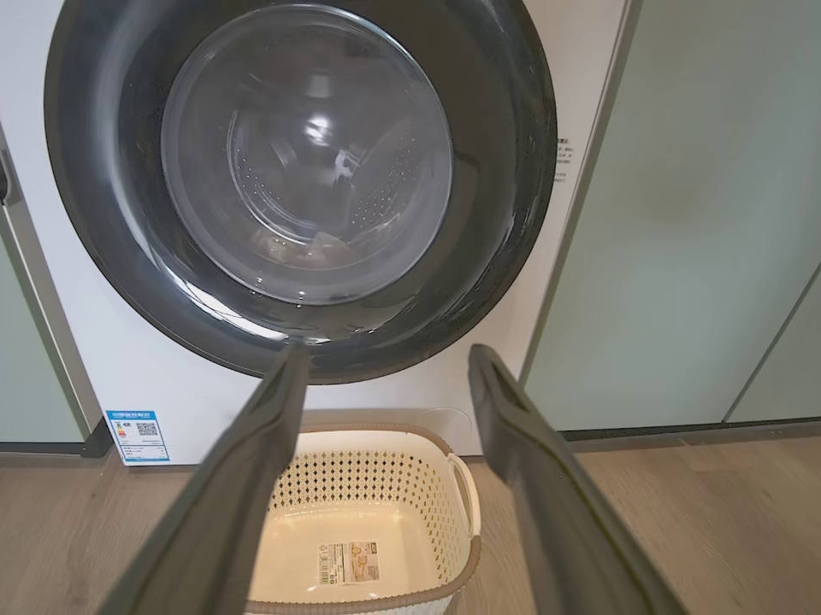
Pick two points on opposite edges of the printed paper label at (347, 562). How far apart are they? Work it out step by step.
Real size ≈ 7.6 cm
Edge pixels: (318, 564), (378, 561)
Size in pixels = √((378 - 318)² + (564 - 561)²) = 60 px
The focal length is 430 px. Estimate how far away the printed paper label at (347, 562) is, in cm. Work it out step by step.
Distance = focal length × real size / size in pixels = 430 × 7.6 / 60 = 54.5 cm
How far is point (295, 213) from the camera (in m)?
0.469
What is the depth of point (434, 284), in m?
0.470
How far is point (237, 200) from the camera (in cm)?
45.8
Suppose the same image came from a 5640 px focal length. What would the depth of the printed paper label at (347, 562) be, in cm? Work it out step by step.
Distance = focal length × real size / size in pixels = 5640 × 7.6 / 60 = 714.4 cm
